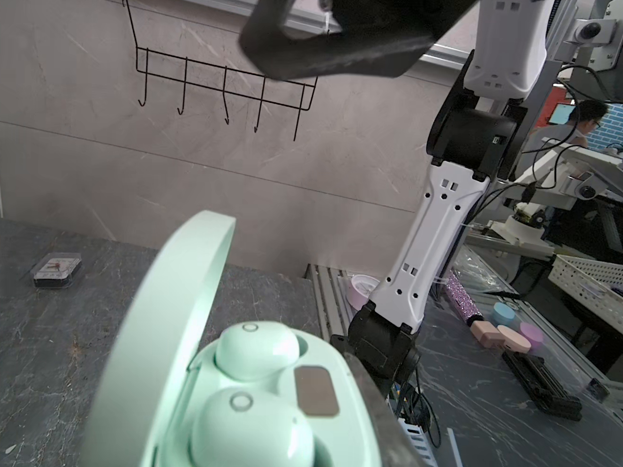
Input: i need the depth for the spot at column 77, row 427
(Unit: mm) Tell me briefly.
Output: Roughly 350 mm.
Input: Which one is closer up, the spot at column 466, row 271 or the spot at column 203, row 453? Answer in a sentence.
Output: The spot at column 203, row 453 is closer.
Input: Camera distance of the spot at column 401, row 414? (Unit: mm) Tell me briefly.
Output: 512 mm from the camera.
